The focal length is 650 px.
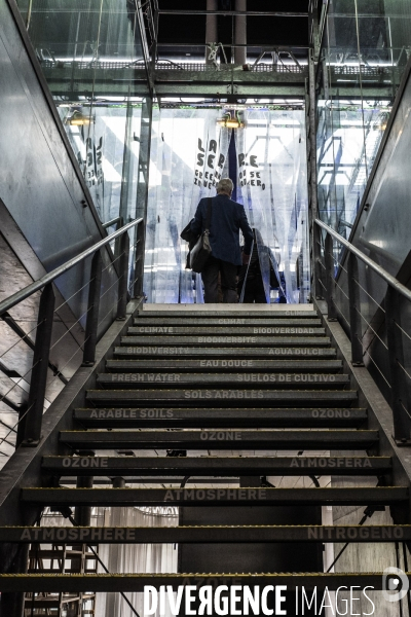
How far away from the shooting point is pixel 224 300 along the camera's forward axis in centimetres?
650

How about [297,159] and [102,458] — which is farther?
[297,159]

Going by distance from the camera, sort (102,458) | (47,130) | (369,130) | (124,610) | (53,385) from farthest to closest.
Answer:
(124,610) > (53,385) > (369,130) > (47,130) > (102,458)

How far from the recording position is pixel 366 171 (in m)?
4.64

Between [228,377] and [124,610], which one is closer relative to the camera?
[228,377]

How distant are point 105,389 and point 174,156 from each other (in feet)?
17.9

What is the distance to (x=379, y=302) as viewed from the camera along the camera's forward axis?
13.0 feet

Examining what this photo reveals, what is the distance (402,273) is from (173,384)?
1.54m

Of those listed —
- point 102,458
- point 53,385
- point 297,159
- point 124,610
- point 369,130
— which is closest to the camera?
point 102,458

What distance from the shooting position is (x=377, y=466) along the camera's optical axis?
2953 mm

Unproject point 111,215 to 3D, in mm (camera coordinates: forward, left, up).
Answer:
(5879, 851, 841)

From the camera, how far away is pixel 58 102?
4031 millimetres

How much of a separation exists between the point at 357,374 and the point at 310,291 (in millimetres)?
3986

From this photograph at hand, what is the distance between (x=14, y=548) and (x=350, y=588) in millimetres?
1296

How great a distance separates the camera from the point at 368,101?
4.70 metres

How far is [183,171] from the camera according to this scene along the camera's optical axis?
351 inches

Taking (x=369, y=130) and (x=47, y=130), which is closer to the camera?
(x=47, y=130)

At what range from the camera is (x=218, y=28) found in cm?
1220

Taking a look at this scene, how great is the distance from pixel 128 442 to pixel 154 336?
73.8 inches

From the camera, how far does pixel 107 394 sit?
3824 mm

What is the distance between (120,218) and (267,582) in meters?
4.33

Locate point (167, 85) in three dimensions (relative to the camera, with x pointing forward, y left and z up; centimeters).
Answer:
(852, 49, 292)

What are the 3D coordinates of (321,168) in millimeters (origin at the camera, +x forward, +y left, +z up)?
(7277, -1295, 1571)
